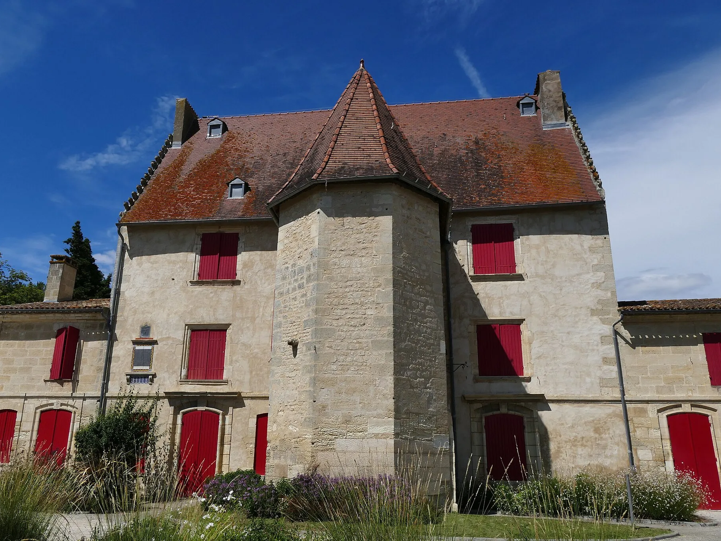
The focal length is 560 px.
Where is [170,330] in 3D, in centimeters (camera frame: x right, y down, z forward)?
(-457, 145, 1335)

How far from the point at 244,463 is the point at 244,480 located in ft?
11.8

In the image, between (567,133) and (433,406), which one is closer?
(433,406)

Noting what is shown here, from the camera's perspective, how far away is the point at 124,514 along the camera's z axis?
4789mm

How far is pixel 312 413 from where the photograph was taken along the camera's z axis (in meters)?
8.91

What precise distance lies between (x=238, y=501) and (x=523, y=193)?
917 cm

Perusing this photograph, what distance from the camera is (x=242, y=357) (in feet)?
42.7

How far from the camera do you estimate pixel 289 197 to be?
10.8 metres

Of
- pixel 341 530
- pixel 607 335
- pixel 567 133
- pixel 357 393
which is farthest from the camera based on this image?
pixel 567 133

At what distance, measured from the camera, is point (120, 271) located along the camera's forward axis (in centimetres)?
1397

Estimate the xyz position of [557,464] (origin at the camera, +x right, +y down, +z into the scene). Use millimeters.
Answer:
(4005, 3955, 11529)

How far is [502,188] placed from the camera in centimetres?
1349

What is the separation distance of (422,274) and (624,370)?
17.2ft

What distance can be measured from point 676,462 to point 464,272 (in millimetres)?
5707

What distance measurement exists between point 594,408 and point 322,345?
6.25m

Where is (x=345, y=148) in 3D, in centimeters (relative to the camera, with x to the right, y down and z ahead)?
(-29, -236, 1082)

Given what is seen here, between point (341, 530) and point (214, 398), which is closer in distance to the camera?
point (341, 530)

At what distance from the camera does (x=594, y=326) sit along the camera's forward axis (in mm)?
12227

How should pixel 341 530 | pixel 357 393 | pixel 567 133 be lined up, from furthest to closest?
pixel 567 133 > pixel 357 393 > pixel 341 530

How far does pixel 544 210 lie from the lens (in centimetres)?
1308

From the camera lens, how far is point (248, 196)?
567 inches

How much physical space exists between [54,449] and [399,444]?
8.54 metres

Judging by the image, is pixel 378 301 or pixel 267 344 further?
pixel 267 344
